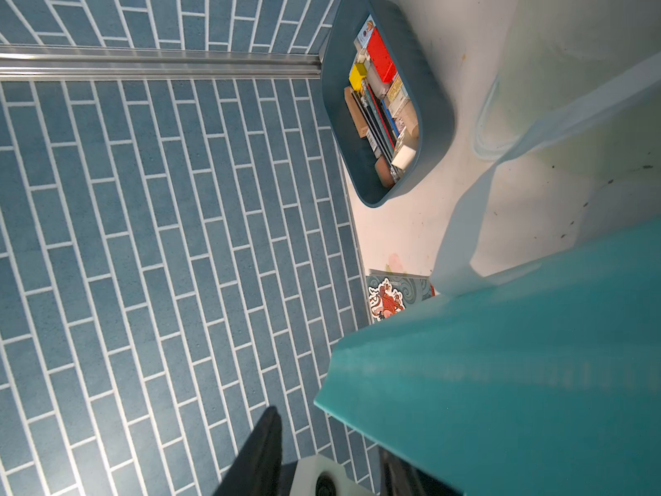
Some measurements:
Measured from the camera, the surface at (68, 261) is 45.7 cm away.
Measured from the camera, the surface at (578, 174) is 24.6 cm away.
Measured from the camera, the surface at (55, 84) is 45.6 cm away.
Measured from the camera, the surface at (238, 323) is 56.9 cm away.
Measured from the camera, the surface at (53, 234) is 45.0 cm away.
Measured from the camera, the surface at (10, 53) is 41.6 cm away.
